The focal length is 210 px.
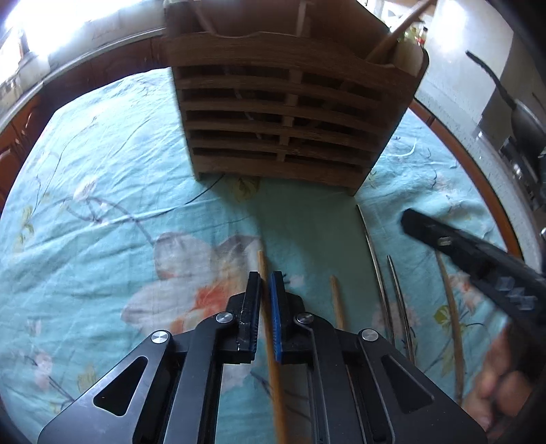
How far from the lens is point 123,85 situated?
271 millimetres

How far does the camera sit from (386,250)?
147mm

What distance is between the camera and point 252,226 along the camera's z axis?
14.7 centimetres

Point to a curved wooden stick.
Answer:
(450, 307)

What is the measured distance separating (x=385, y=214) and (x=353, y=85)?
117mm

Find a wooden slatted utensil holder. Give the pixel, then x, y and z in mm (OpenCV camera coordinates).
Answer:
(287, 113), at (15, -65, 112)

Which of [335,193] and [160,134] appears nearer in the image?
[335,193]

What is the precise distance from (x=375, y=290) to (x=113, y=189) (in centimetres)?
22.9

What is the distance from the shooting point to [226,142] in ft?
0.436

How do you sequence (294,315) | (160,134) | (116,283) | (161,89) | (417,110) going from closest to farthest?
(294,315) → (116,283) → (160,134) → (161,89) → (417,110)

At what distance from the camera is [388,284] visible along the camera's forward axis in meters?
0.132

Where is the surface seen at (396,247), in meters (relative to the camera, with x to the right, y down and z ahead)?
(0.111, 0.019, 0.149)

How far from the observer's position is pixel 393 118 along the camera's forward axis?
103 mm

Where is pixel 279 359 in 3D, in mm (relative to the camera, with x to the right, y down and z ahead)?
(7, 52, 69)

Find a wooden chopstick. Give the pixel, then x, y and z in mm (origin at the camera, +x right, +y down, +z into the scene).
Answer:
(262, 262), at (0, 25, 133)

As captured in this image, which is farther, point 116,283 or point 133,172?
point 133,172

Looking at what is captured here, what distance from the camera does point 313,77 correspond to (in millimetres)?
90

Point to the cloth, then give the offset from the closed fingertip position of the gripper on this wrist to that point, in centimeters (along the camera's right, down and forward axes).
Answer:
[102, 205], offset (-13.9, -5.1, 1.4)

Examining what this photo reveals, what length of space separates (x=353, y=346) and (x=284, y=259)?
77mm

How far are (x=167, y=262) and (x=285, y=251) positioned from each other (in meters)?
0.080

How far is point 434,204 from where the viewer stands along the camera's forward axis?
0.180 meters
